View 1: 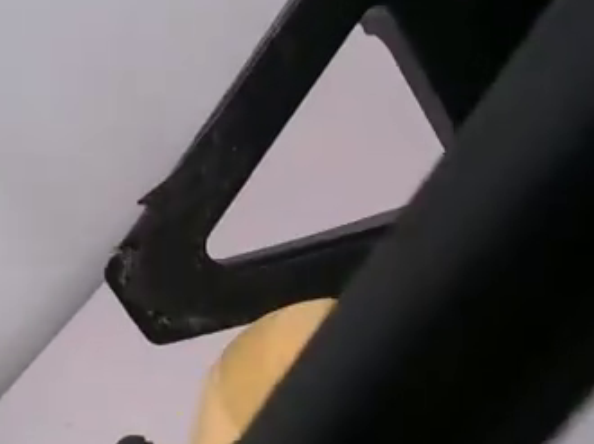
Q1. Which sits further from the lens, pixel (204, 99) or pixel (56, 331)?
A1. pixel (204, 99)

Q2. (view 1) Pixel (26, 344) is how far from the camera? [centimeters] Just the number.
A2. 44.8

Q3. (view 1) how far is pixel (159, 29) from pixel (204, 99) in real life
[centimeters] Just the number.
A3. 7.3

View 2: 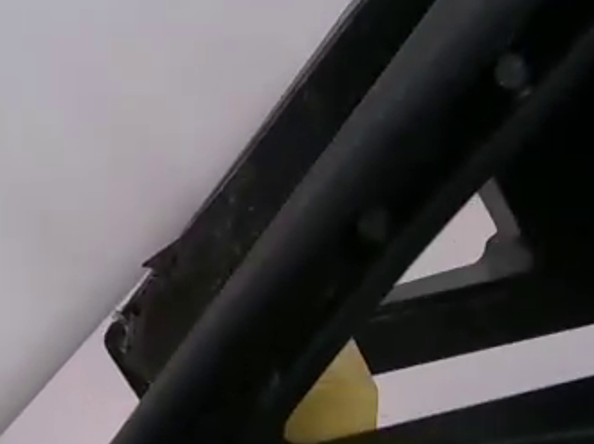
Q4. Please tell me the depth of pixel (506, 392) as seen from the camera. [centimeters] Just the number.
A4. 36.1

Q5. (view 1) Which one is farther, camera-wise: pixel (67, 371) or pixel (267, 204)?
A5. pixel (267, 204)

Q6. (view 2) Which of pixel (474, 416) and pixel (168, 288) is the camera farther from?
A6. pixel (168, 288)

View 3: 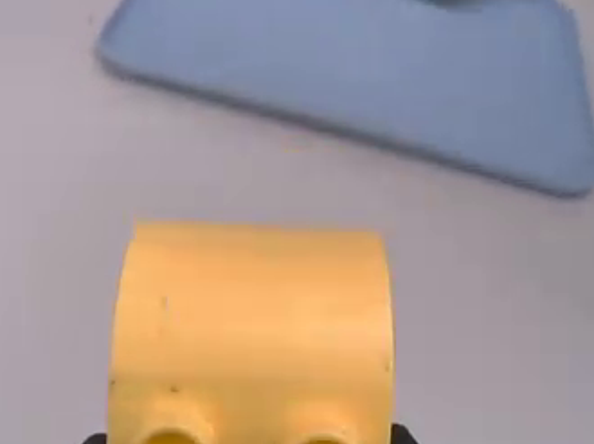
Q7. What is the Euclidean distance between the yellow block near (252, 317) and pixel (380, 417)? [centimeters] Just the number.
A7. 1.8

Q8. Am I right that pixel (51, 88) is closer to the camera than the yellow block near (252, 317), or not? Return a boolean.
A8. False

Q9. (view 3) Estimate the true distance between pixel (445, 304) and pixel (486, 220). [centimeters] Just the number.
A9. 8.4

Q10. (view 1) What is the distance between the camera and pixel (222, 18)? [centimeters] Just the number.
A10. 54.9

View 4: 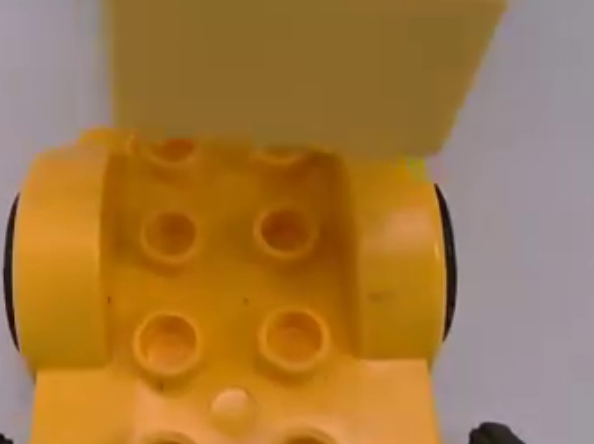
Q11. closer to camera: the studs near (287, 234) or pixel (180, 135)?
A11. pixel (180, 135)

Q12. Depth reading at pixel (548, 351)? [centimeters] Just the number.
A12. 12.0

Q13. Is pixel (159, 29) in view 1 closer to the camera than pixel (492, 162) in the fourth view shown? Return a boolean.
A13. False

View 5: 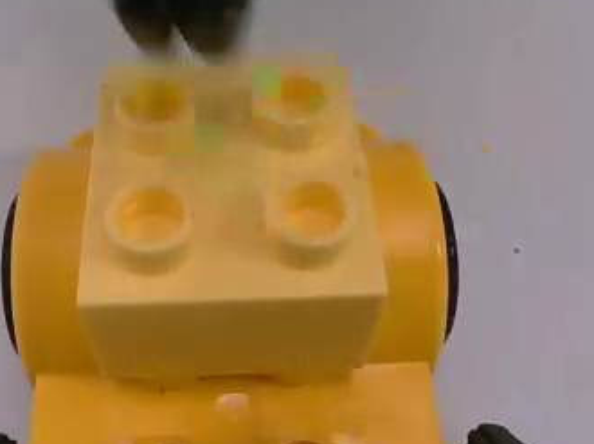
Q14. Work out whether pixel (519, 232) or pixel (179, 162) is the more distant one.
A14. pixel (519, 232)

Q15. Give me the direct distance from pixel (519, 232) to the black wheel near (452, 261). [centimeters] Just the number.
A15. 3.6

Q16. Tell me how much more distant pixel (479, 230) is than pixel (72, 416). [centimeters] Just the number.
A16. 4.3

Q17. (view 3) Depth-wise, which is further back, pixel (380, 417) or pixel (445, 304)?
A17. pixel (445, 304)

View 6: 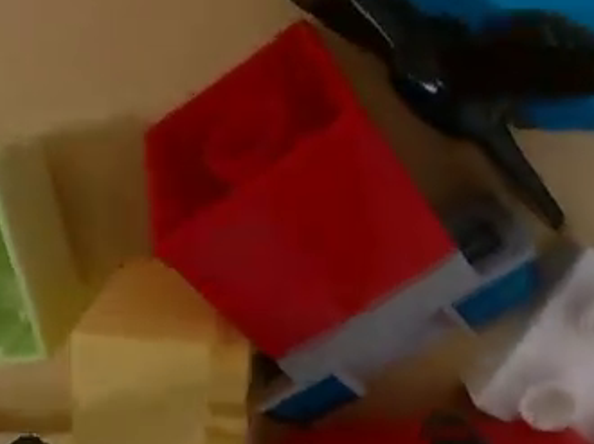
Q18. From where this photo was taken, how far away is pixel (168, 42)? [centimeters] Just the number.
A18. 11.6

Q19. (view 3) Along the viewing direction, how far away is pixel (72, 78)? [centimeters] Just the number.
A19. 48.5

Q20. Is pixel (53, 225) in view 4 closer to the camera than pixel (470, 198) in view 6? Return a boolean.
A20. True

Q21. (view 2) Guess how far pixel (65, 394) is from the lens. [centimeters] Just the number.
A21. 42.7

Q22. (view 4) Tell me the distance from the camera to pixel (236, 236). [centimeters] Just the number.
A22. 9.9

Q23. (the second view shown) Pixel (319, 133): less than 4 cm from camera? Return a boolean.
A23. False

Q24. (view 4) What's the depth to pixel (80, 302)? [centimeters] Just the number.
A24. 8.6

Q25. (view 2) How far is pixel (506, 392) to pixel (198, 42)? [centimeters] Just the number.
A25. 33.6

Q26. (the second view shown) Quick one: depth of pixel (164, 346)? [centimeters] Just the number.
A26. 9.3

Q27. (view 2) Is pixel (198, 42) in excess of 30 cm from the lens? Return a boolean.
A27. True

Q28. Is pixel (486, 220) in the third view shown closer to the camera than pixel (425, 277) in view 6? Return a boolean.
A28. False

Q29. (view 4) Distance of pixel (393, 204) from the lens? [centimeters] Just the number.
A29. 9.3

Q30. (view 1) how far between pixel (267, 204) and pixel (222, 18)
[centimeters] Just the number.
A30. 16.3

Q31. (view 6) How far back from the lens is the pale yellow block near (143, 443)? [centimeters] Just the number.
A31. 10.4

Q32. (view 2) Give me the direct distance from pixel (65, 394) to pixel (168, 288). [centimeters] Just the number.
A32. 37.0

